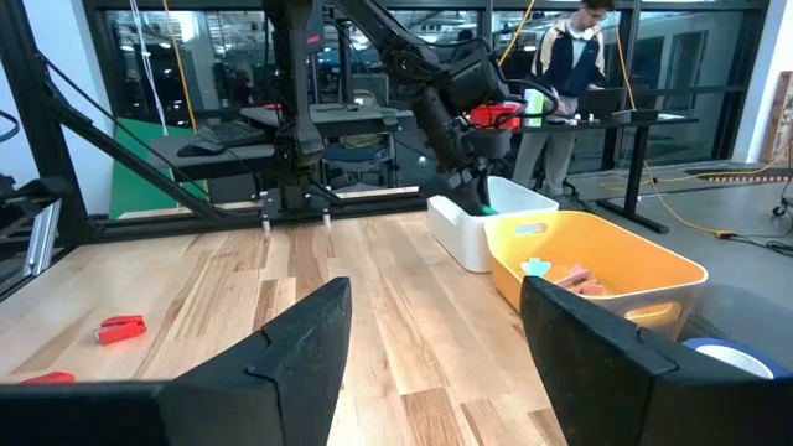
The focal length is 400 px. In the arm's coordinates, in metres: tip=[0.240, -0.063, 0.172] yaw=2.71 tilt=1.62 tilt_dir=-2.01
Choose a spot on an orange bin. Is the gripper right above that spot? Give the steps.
Orange bin: at (646, 265)
Going straight down, the gripper lands: below the image
Gap right in the image: about 0.234 m
Gap up in the image: about 0.277 m
Image right, in the arm's axes = (cos(yaw), sin(yaw)) = (cos(2.71), sin(2.71)) = (-0.908, 0.418)
Image up, in the arm's axes = (-sin(yaw), cos(yaw)) = (-0.418, -0.908)
Move = gap right * image right + gap up * image up = 0.234 * (-0.908, 0.418) + 0.277 * (-0.418, -0.908) = (-0.328, -0.154) m
New position = tip + move = (0.240, -0.063) + (-0.328, -0.154) = (-0.088, -0.217) m
Length of the move = sqrt((-0.328)^2 + (-0.154)^2) = 0.362 m
Lined up (within 0.02 m)? 0.362 >= 0.02, so no
